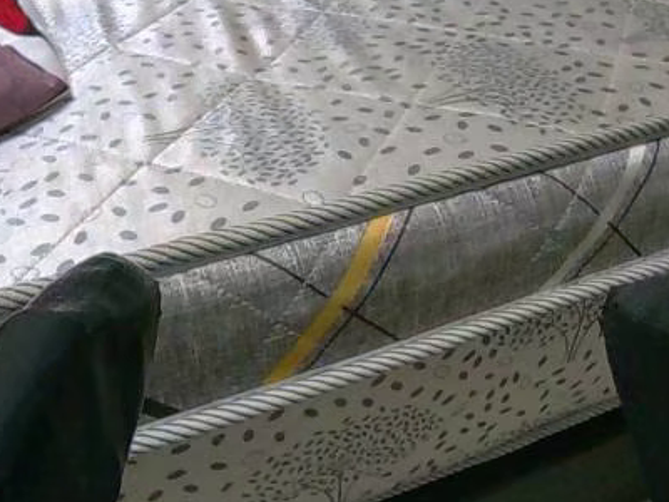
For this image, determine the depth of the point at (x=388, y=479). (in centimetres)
about 40.4 cm
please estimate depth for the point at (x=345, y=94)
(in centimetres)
about 38.9 cm
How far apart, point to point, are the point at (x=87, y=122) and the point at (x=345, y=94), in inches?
about 5.6 in
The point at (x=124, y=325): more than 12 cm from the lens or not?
no
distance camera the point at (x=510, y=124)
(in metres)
about 0.365 m
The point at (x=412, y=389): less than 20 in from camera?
yes
